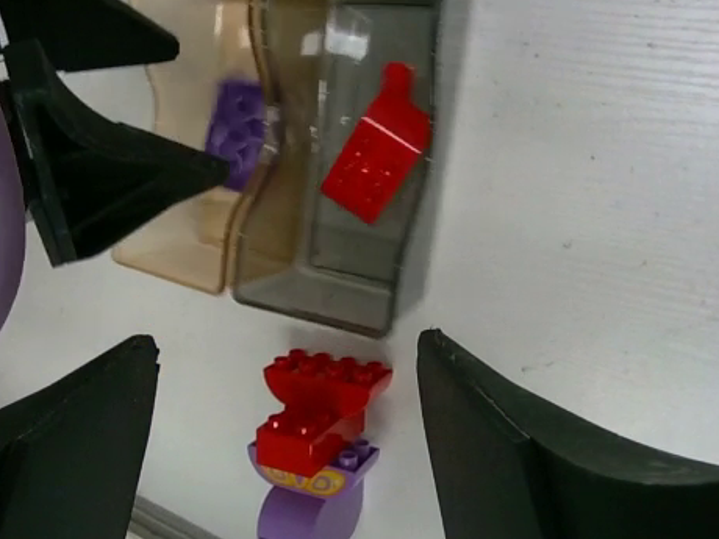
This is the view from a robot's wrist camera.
the spot at pixel (458, 172) distance to camera: 31 centimetres
lens-to-spot at pixel (385, 322) distance: 33 centimetres
measured depth of the spot at pixel (25, 105): 17 centimetres
depth at the spot at pixel (188, 196): 27 centimetres
camera depth of the spot at pixel (713, 428): 28 centimetres
the spot at pixel (343, 377)-the spot at pixel (679, 175) closer to camera: the spot at pixel (679, 175)
estimated 3D distance, the spot at pixel (385, 322) to the spot at pixel (458, 172): 9 centimetres
